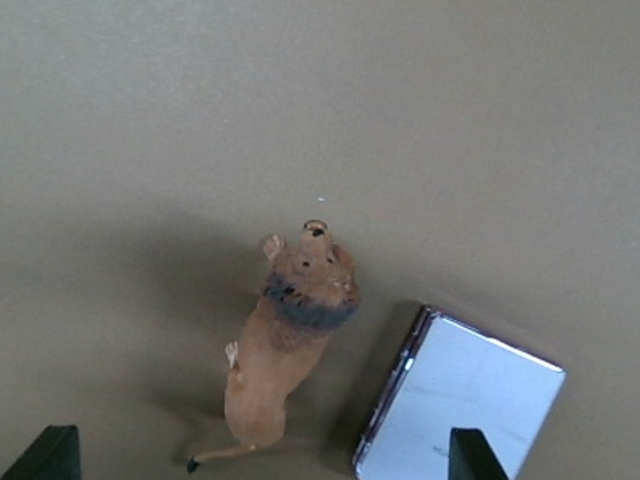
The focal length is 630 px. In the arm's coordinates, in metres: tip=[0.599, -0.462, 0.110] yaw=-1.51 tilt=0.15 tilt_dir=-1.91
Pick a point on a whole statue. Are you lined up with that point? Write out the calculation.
Whole statue: pixel (286, 351)
Where the gripper would land: (251, 345)
Error right in the picture: about 0.013 m
Error up in the picture: about 0.000 m
Picture right, in the arm's axes = (cos(yaw), sin(yaw)) = (cos(-1.51), sin(-1.51)) = (0.061, -0.998)
Picture up, in the arm's axes = (-sin(yaw), cos(yaw)) = (0.998, 0.061)
Move = error right * picture right + error up * picture up = 0.013 * (0.061, -0.998) + 0.000 * (0.998, 0.061) = (0.001, -0.013) m
Target = tip + move = (0.599, -0.462) + (0.001, -0.013) = (0.600, -0.475) m
Distance to move = sqrt(0.001^2 + (-0.013)^2) = 0.013 m
Lined up (within 0.02 m)? 0.013 < 0.02, so yes
